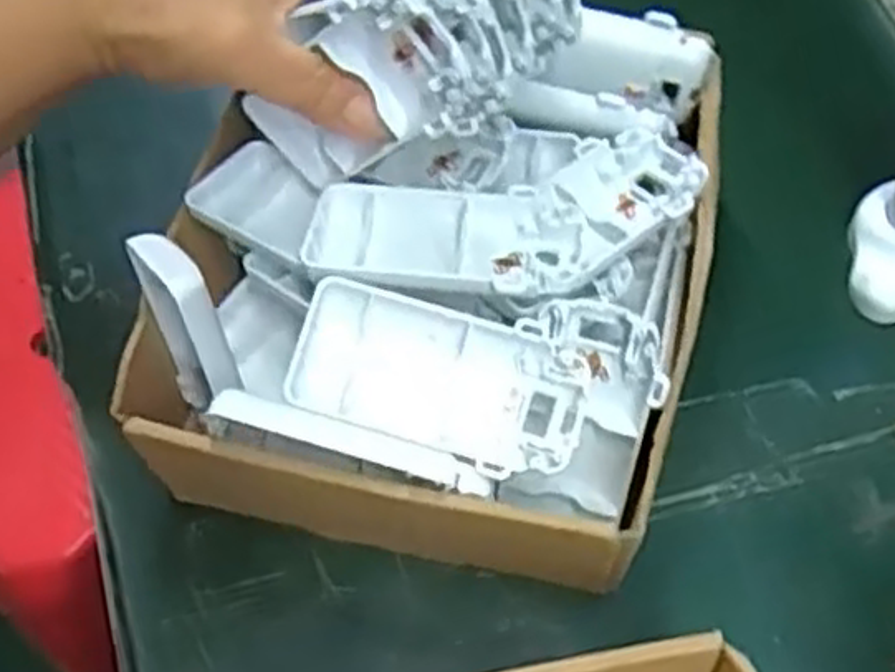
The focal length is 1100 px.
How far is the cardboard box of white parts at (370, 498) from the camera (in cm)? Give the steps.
Edges: (132, 326), (701, 326)
Real span ≈ 21.5 cm
Apparent span = 701 - 132 = 569 px
Distance = focal length × real span / apparent span = 1100 × 21.5 / 569 = 41.6 cm
